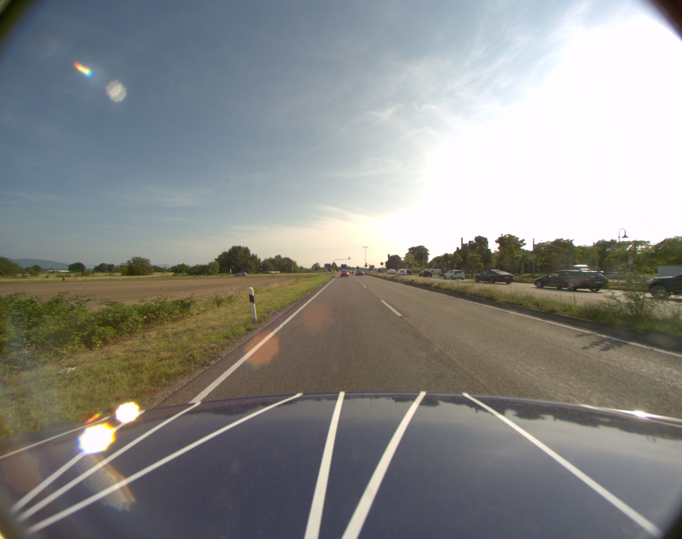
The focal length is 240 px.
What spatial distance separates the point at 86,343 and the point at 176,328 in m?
2.08

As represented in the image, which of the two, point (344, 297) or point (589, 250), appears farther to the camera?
point (589, 250)

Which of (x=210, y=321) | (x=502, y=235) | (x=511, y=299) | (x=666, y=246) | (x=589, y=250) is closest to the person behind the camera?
(x=210, y=321)

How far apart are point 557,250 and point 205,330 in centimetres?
6892

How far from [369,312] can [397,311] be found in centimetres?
106

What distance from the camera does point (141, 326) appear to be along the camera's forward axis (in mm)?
7928

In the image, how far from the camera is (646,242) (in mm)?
54907

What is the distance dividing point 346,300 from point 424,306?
406 centimetres

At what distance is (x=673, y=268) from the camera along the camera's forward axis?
123 feet

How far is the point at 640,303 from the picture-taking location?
5.55 m

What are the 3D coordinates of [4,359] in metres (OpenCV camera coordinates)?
(-7.12, 1.83, 5.04)

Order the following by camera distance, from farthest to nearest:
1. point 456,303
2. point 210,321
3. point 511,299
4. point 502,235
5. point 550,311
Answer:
1. point 502,235
2. point 456,303
3. point 511,299
4. point 210,321
5. point 550,311

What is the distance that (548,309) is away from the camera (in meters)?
7.29

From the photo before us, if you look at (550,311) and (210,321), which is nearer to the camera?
(550,311)

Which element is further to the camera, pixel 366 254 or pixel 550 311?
pixel 366 254

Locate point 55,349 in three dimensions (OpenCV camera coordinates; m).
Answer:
(-6.78, 1.83, 5.66)

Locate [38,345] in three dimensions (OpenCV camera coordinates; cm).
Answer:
(-668, 161, 527)

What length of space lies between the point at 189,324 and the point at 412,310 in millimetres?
8174

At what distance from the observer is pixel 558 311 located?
23.3 ft

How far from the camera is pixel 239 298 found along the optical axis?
50.6 ft

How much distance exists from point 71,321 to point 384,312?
38.1ft

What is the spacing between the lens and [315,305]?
447 inches

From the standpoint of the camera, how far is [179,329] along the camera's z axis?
25.5ft
